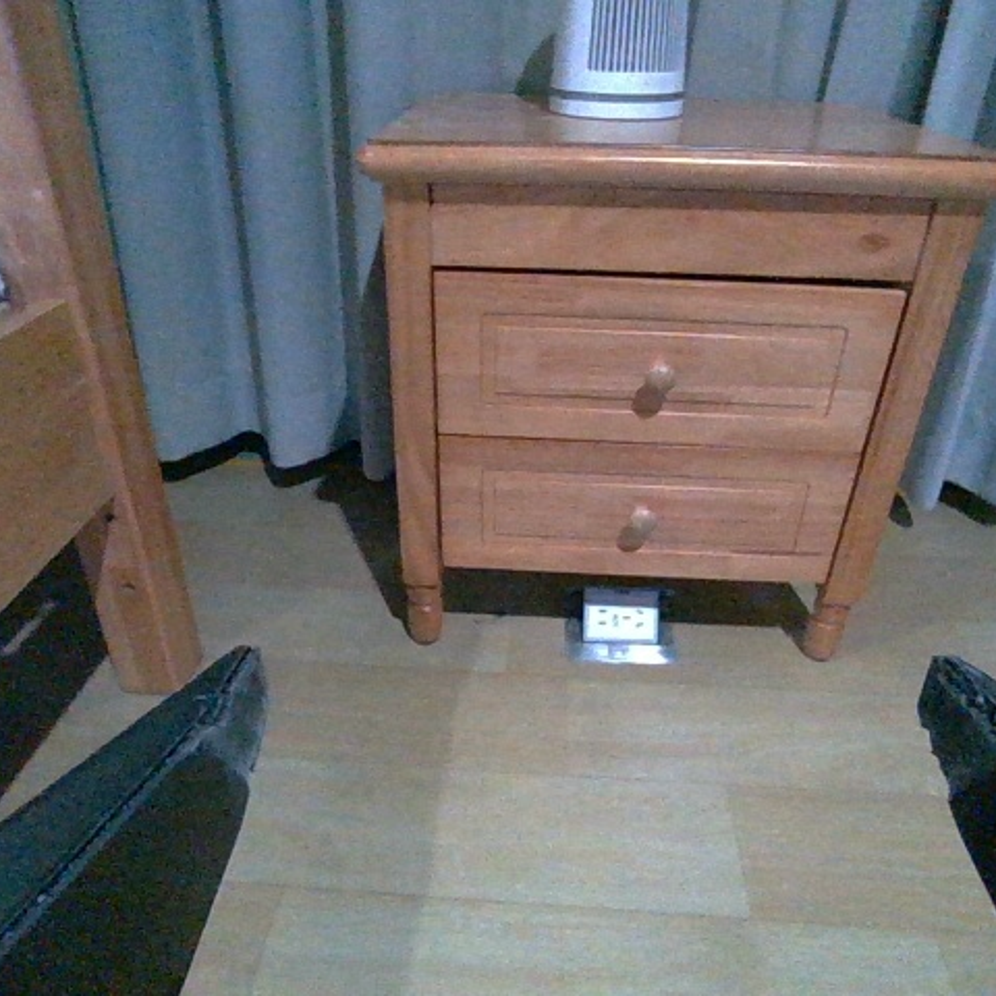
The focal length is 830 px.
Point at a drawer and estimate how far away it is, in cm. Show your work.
Location: (546, 353)
Edges: (437, 350), (883, 371)
Size in the image = √((883 − 437)² + (371 − 350)²) = 446 px
True size ≈ 35.5 cm
Distance = focal length × true size ÷ size in the image = 830 × 35.5 ÷ 446 = 66.1 cm
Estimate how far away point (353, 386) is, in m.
1.073
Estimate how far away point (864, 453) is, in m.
0.693
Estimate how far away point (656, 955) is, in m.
0.593
